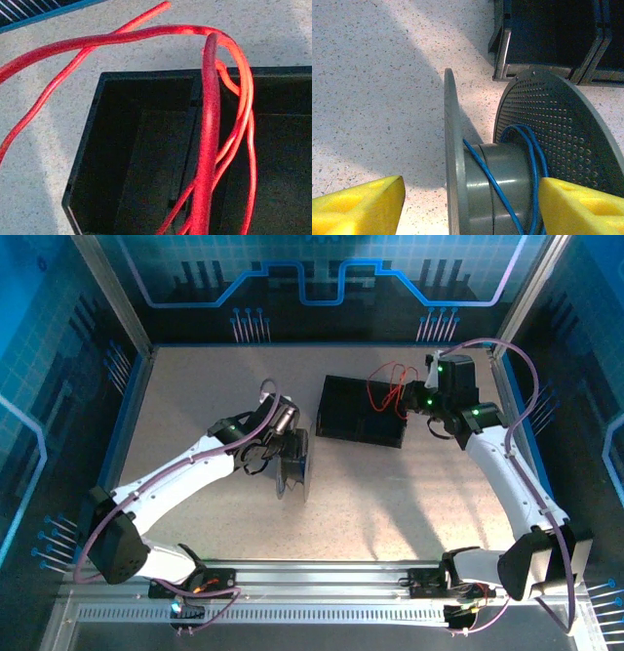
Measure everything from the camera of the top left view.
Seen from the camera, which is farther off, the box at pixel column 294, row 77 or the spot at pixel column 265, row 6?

spot at pixel column 265, row 6

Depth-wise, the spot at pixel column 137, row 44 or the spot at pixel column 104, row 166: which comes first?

spot at pixel column 104, row 166

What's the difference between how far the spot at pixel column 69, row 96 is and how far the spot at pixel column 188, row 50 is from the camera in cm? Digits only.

7.3

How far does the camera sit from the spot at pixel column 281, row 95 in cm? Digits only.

30.6

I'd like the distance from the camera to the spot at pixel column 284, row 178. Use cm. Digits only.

31.9

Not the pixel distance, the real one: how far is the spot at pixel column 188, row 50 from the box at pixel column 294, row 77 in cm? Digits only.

18.5

